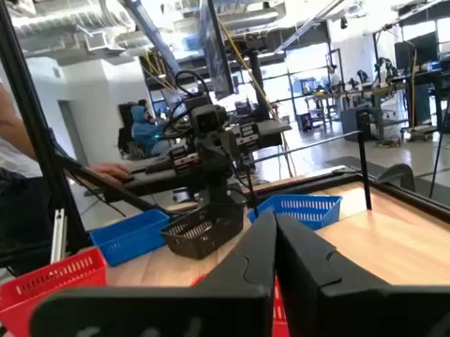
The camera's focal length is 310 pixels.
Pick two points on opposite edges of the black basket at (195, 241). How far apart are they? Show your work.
Real size ≈ 16.9 cm
Edges: (169, 248), (242, 212)
Size in the image = √((242 − 169)² + (248 − 212)²) = 81 px
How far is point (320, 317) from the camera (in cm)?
6.2
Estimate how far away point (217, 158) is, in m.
0.58
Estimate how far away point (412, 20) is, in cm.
418.8
